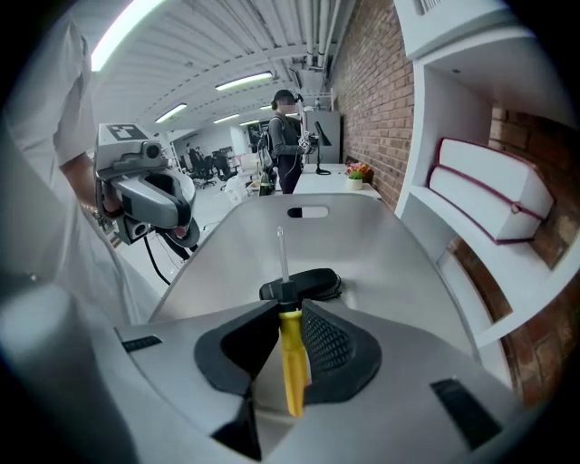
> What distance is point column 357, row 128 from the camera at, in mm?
1164
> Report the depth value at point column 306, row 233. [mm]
295
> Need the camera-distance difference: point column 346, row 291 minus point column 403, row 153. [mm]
-239
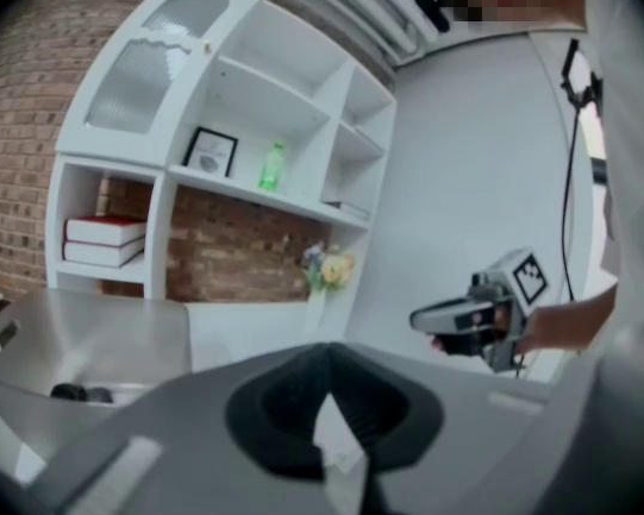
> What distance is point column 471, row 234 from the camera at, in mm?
660
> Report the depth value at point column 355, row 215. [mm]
660
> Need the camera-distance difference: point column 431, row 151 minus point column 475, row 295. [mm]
618
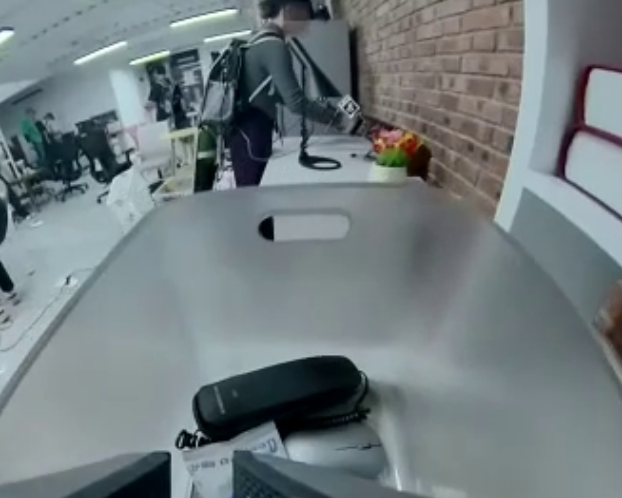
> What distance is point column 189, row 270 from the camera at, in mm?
252
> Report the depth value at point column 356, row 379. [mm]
312
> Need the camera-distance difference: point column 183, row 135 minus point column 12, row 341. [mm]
1809
